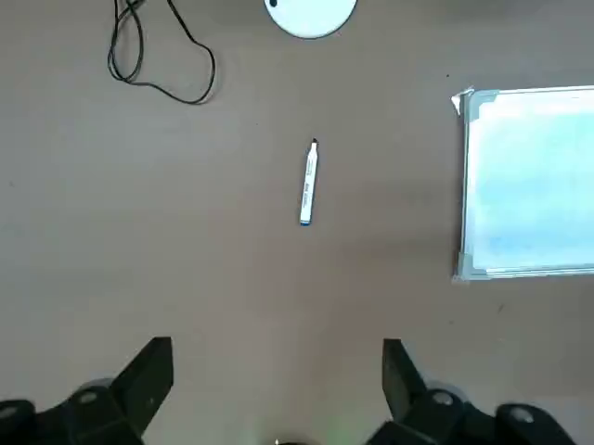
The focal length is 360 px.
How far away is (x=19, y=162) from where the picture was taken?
580 millimetres

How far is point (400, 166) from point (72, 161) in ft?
1.731

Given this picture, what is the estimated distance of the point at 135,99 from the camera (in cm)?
56.0

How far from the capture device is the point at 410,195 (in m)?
0.579

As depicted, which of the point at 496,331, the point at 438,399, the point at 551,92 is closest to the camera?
the point at 438,399

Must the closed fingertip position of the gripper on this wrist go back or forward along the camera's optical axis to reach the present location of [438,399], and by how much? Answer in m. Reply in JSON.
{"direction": "back", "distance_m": 0.061}

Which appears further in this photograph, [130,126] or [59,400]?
[59,400]

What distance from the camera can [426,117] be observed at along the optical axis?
55.6 cm

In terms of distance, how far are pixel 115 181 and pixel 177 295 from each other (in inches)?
8.46

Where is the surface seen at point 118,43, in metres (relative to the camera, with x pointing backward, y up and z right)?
(-0.545, 0.282, -0.275)

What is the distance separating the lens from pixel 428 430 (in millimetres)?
80

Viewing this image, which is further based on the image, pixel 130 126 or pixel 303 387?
pixel 303 387

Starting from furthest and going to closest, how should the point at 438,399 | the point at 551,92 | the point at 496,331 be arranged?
the point at 496,331 → the point at 551,92 → the point at 438,399

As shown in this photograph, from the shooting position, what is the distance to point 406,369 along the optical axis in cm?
11.3

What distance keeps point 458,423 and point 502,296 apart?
60.9 cm

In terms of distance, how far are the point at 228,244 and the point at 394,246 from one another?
27.5cm

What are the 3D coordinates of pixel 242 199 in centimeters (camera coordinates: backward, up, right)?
(-58.5, 4.5, -9.1)

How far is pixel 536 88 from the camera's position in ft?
1.785

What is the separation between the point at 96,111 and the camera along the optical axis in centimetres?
56.4

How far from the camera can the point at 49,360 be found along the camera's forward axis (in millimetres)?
643

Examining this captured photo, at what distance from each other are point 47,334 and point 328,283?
0.505m

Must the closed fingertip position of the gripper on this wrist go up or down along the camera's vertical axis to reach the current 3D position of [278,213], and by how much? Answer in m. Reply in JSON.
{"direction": "up", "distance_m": 0.073}

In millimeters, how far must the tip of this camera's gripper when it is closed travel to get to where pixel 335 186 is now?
444

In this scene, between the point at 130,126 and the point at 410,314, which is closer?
the point at 130,126

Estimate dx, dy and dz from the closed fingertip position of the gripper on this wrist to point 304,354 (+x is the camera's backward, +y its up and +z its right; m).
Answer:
(-0.476, -0.173, 0.019)

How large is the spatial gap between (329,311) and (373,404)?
0.650ft

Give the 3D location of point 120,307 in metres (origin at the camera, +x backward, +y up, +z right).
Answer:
(-0.622, -0.139, -0.310)
